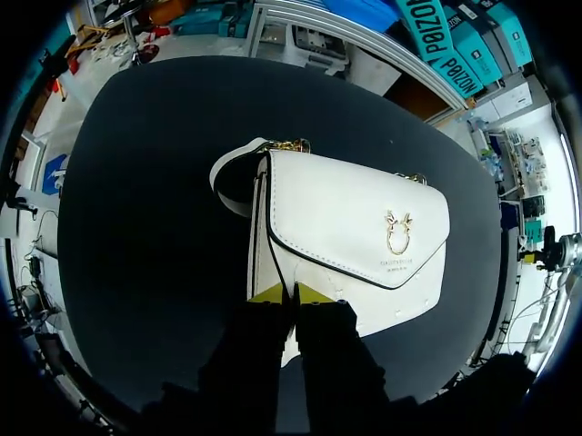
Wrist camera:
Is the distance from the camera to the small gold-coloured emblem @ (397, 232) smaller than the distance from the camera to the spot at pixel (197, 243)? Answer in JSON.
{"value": true}

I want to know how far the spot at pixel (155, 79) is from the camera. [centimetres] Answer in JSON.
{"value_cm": 15.0}

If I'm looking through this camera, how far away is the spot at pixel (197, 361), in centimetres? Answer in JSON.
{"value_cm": 13.3}

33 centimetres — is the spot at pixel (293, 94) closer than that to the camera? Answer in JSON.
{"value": true}

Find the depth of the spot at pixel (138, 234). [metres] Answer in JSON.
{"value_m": 0.134}

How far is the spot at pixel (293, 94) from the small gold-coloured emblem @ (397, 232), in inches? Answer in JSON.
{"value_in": 7.5}

